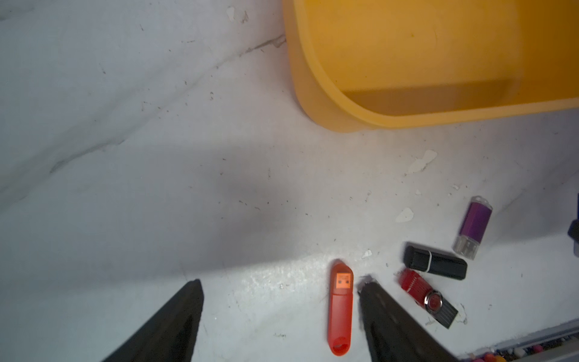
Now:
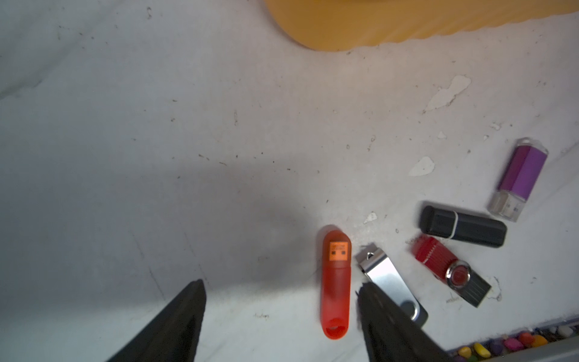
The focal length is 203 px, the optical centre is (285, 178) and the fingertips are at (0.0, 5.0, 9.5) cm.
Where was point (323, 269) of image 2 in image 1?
[330, 295]
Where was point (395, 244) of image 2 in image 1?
[386, 276]
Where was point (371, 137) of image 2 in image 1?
[368, 192]
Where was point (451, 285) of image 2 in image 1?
[428, 310]
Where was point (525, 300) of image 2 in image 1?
[485, 323]
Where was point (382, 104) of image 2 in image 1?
[376, 168]
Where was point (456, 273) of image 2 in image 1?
[432, 300]
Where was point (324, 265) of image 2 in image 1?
[331, 292]
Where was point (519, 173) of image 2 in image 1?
[474, 222]
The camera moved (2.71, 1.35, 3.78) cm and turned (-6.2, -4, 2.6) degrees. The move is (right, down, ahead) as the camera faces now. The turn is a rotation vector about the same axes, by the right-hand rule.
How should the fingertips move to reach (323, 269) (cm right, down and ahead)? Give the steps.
Match in image 1: (330, 295)
Lens distortion: small
Without the rotation = (330, 295) rotated by (6.2, 4, -2.6) degrees = (347, 267)
Disparity in x = 347 - 323 = 24 px
Pixels from centre = 347 - 285 = 62 px
Depth = (focal length · move right - pixels from centre · move ahead) / disparity = (203 · 2.71 - 62 · 3.78) / 24 = (550.13 - 234.36) / 24 = 315.77 / 24 = 13.2 cm
Right of the camera ≈ 2.4 cm
Down from the camera ≈ 5.5 cm
Offset = (right, down, depth) - fingertips = (2.4, 5.5, 13.2) - (0.0, 5.0, 9.5) = (2.4, 0.5, 3.7) cm
If I closed now, would that point be between the fingertips? no
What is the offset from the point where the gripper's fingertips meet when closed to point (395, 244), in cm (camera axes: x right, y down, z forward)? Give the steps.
Match in image 1: (386, 276)
Lens distortion: small
Without the rotation = (386, 276) rotated by (6.2, 4, -2.6) degrees = (403, 248)
Disparity in x = 403 - 395 = 8 px, too small to triangulate
Depth ≈ 13.6 cm
Right of the camera ≈ 7.3 cm
Down from the camera ≈ 4.2 cm
Offset = (right, down, depth) - fingertips = (7.3, 4.2, 13.6) - (0.0, 5.0, 9.5) = (7.3, -0.8, 4.1) cm
If I closed now, would that point be between the fingertips? no
